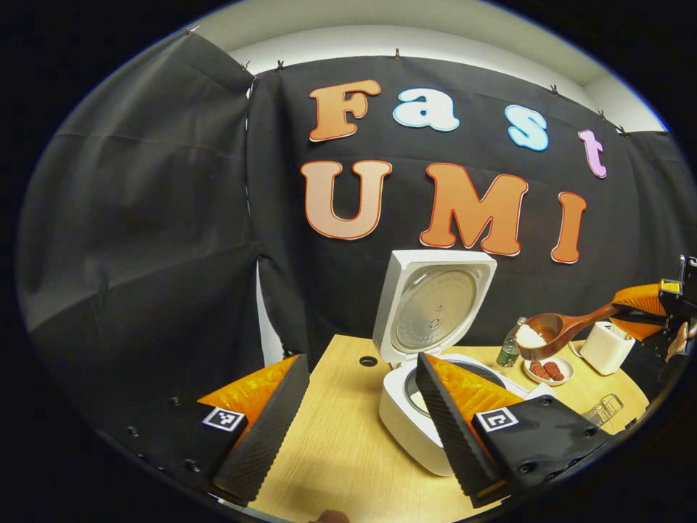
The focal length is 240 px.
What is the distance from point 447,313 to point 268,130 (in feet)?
3.376

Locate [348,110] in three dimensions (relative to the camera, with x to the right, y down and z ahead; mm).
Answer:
(-10, -656, 714)

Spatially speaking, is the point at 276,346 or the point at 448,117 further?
the point at 276,346

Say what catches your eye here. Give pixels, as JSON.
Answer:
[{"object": "rice cooker", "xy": [428, 407]}, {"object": "wooden spoon", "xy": [559, 327]}]

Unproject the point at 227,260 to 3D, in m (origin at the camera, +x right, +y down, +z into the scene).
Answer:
(-0.448, -0.006, 0.776)

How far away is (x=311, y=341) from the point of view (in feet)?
3.717

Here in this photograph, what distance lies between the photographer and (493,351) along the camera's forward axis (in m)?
0.674

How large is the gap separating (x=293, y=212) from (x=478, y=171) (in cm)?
73.5

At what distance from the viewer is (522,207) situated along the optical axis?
24.59 inches

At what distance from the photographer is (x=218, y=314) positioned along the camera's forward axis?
727 mm

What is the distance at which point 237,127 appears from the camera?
76.6 centimetres

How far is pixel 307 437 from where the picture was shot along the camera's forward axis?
1.116ft

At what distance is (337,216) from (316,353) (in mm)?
812

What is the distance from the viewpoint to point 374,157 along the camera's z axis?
0.731m

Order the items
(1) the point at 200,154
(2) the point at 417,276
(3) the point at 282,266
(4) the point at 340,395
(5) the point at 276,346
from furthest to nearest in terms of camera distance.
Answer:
(5) the point at 276,346, (3) the point at 282,266, (1) the point at 200,154, (4) the point at 340,395, (2) the point at 417,276

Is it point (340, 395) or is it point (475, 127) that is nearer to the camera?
point (340, 395)

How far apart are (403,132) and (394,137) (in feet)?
0.130

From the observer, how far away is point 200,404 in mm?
67
